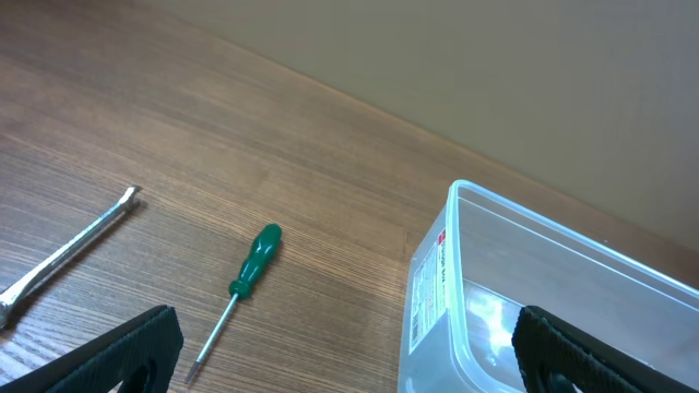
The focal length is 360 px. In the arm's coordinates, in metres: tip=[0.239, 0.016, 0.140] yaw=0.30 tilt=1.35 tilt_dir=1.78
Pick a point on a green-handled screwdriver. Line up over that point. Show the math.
Green-handled screwdriver: pixel (243, 285)
Spot straight below the gripper: below the image
Gap right in the image ≈ -0.024 m
Gap up in the image ≈ 0.102 m
Image right, in the arm's axes = (cos(yaw), sin(yaw)) = (cos(0.30), sin(0.30)) = (0.955, 0.296)
Image up, in the arm's axes = (-sin(yaw), cos(yaw)) = (-0.296, 0.955)
Move = gap right * image right + gap up * image up = -0.024 * (0.955, 0.296) + 0.102 * (-0.296, 0.955) = (-0.053, 0.090) m
Target = tip + move = (0.239, 0.016) + (-0.053, 0.090) = (0.186, 0.106) m
Distance to move = sqrt((-0.053)^2 + 0.090^2) = 0.104 m
Lined up already (within 0.02 m)? 0.104 >= 0.02, so no
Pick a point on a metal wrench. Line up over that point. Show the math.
Metal wrench: pixel (66, 251)
Spot straight below the gripper: below the image
Gap right in the image ≈ -0.139 m
Gap up in the image ≈ 0.101 m
Image right, in the arm's axes = (cos(yaw), sin(yaw)) = (cos(0.30), sin(0.30)) = (0.955, 0.296)
Image up, in the arm's axes = (-sin(yaw), cos(yaw)) = (-0.296, 0.955)
Move = gap right * image right + gap up * image up = -0.139 * (0.955, 0.296) + 0.101 * (-0.296, 0.955) = (-0.163, 0.055) m
Target = tip + move = (0.239, 0.016) + (-0.163, 0.055) = (0.076, 0.071) m
Distance to move = sqrt((-0.163)^2 + 0.055^2) = 0.172 m
Lined up already (within 0.02 m)? 0.172 >= 0.02, so no
